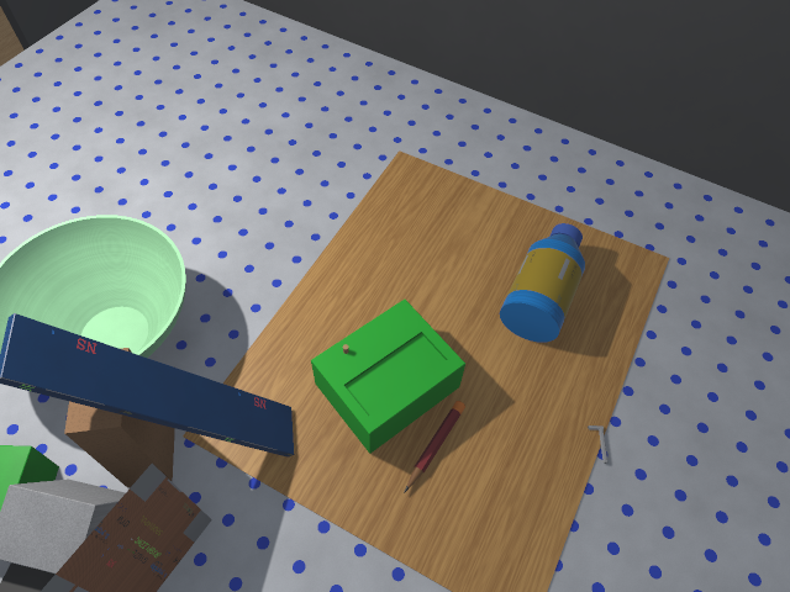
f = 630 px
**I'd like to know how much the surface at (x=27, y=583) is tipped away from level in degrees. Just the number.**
0

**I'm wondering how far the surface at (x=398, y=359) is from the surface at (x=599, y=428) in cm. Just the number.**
18.2

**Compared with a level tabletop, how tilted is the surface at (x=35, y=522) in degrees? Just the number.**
20

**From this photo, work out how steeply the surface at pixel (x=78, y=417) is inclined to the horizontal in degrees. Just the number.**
0

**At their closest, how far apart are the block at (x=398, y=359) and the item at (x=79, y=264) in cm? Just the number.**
11.4

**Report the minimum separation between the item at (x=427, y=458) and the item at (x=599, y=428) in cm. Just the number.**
10.6

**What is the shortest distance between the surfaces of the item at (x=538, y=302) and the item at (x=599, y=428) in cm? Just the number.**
7.9

